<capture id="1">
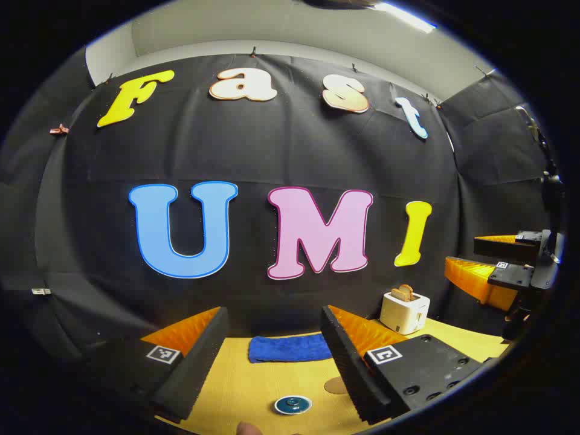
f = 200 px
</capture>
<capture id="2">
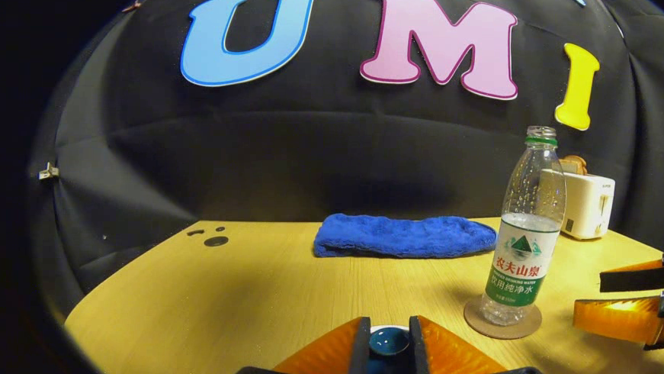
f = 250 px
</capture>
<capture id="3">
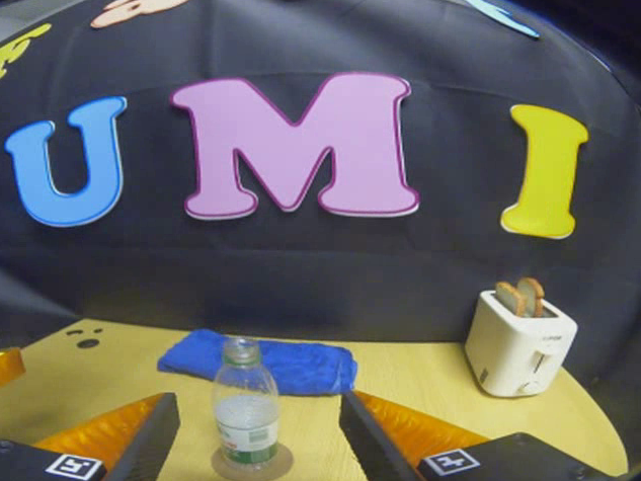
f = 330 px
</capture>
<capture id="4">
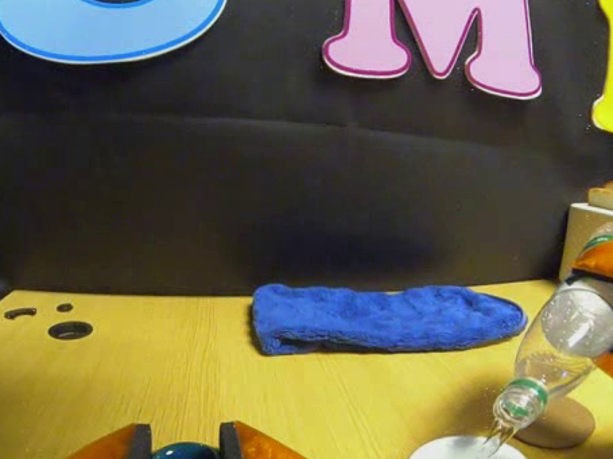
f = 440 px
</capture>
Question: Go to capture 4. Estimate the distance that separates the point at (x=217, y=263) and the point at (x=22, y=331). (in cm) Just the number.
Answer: 24.7

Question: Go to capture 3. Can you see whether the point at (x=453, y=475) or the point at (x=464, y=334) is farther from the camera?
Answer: point at (x=464, y=334)

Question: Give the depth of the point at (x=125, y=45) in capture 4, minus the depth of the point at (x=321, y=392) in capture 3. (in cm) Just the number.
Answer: -13.9

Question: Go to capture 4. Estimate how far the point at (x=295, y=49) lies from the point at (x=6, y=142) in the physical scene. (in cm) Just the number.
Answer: 34.3

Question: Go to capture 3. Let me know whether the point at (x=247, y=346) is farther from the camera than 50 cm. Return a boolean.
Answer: false

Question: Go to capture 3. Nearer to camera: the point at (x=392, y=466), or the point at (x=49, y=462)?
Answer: point at (x=49, y=462)

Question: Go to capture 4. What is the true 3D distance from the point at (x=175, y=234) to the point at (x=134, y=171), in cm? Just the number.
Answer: 9.8

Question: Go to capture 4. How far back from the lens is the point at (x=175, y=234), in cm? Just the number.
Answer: 47.7

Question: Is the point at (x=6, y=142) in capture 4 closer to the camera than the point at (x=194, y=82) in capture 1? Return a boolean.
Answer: false

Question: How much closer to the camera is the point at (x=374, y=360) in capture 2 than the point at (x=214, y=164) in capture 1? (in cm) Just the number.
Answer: 17.2

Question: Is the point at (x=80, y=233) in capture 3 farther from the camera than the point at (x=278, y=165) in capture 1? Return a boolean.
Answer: true

